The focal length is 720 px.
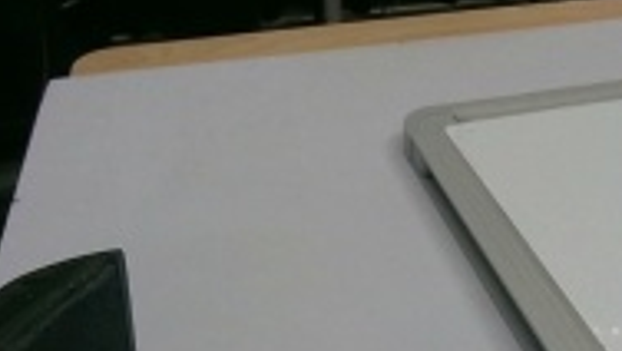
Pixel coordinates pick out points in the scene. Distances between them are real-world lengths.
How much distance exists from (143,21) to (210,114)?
172.2 cm

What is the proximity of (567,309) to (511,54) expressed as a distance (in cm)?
22.9

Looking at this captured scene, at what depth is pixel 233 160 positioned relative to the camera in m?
0.328

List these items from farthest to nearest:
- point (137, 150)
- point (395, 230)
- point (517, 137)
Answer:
1. point (137, 150)
2. point (517, 137)
3. point (395, 230)

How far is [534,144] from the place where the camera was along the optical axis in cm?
29.7

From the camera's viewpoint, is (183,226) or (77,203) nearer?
(183,226)

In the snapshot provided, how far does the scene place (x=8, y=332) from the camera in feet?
0.233

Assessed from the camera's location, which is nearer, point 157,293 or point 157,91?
point 157,293

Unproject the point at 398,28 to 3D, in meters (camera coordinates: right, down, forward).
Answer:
(0.059, -0.096, 0.481)

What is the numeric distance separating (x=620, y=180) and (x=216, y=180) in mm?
166

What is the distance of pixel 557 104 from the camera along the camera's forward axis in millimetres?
325

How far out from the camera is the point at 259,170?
1.044 feet

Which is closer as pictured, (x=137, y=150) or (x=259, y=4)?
(x=137, y=150)

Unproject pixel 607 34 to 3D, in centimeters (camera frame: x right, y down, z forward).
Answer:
(17.8, -8.5, 42.1)

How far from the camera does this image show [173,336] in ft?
0.766

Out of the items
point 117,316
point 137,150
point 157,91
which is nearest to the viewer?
point 117,316

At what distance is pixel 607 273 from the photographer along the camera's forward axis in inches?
8.82

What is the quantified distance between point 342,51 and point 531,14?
147 millimetres

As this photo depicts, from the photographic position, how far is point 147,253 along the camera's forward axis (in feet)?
0.900

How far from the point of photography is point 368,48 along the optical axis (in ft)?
1.417

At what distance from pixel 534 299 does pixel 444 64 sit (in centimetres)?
21.2

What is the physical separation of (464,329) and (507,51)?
0.764 ft

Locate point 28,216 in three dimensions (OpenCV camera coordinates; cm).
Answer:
(-11.1, 1.7, 30.5)
